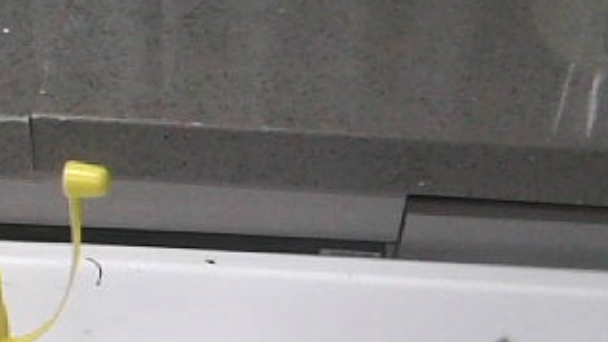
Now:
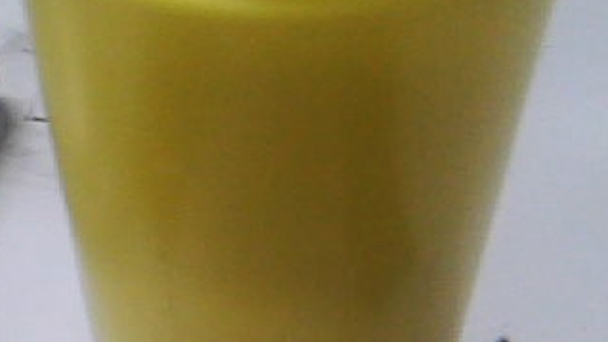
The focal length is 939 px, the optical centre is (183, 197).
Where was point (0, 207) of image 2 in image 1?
out of view
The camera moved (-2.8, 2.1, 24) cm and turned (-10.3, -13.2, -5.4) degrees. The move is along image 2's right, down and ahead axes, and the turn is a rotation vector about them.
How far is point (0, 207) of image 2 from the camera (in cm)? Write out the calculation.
Match in image 1: out of view, so can't triangulate
Estimated depth ≈ 26.1 cm
